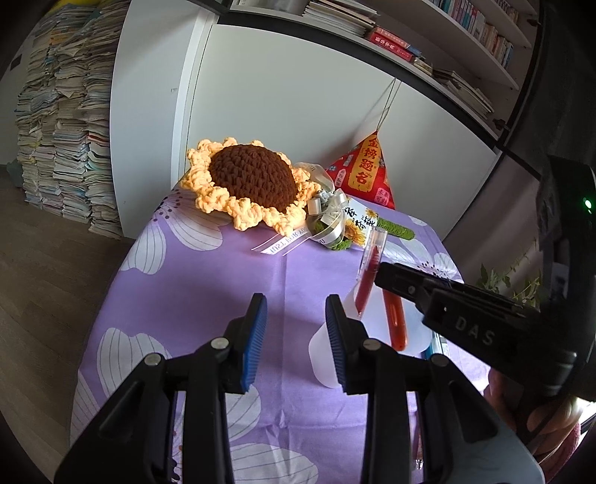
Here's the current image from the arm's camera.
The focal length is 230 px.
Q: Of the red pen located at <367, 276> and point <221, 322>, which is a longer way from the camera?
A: point <221, 322>
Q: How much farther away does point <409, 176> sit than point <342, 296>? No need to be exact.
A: 40 centimetres
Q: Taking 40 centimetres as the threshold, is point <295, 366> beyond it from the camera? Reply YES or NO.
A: NO
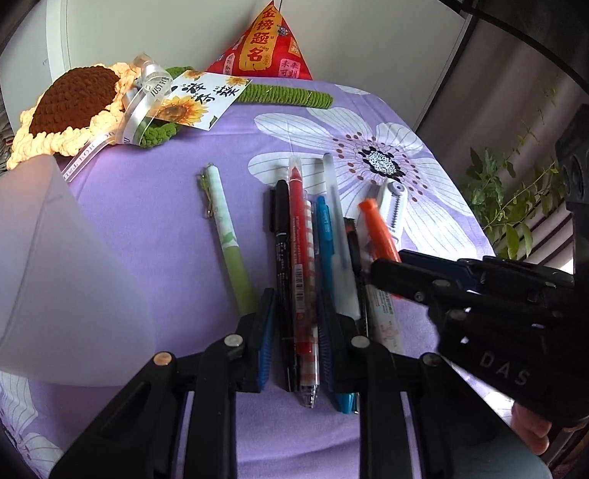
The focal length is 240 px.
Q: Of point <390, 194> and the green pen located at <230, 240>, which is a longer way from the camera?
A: point <390, 194>
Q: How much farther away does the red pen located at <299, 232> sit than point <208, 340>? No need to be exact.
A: 3 centimetres
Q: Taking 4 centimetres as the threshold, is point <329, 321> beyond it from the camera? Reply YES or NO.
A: YES
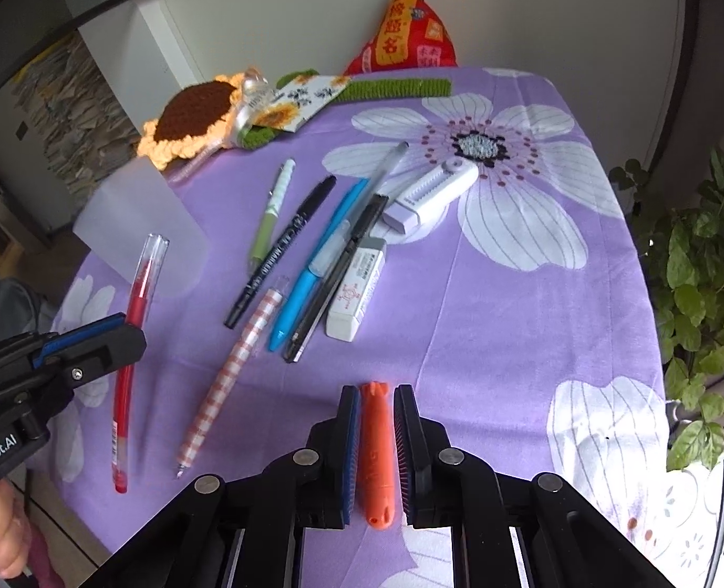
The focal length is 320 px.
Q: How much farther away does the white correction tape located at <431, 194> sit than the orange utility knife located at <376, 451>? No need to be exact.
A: 7 centimetres
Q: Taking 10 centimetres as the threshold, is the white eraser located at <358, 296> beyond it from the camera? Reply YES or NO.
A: YES
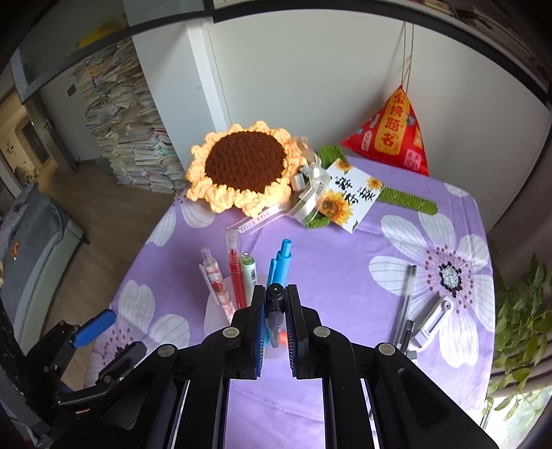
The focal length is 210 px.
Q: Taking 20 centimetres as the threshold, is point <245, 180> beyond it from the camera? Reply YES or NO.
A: YES
